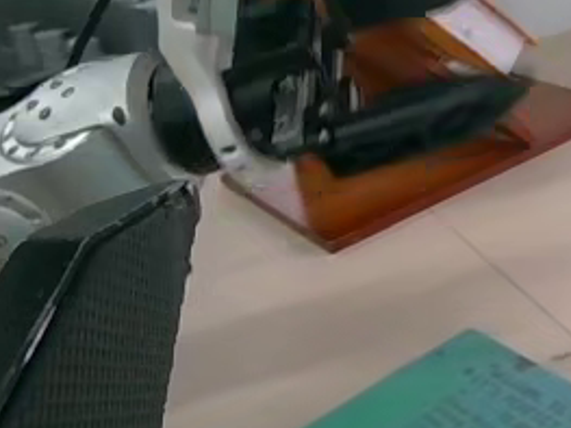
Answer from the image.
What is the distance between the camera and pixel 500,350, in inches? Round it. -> 15 in
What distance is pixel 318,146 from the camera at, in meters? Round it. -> 0.33 m
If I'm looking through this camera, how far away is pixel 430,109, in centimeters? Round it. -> 33 cm
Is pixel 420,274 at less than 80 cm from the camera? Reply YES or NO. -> YES
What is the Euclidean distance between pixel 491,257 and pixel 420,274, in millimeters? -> 44 mm
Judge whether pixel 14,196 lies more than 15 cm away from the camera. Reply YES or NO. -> YES
